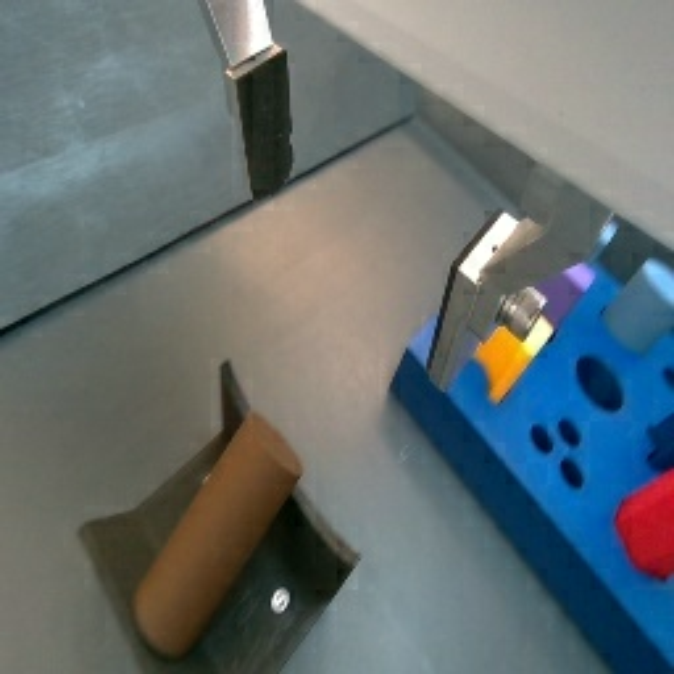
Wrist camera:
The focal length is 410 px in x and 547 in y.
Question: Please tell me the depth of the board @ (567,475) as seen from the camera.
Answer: about 313 millimetres

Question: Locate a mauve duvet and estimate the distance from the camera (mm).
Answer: not visible

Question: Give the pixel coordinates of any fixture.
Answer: (248,612)

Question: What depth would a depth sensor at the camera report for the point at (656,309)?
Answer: about 340 millimetres

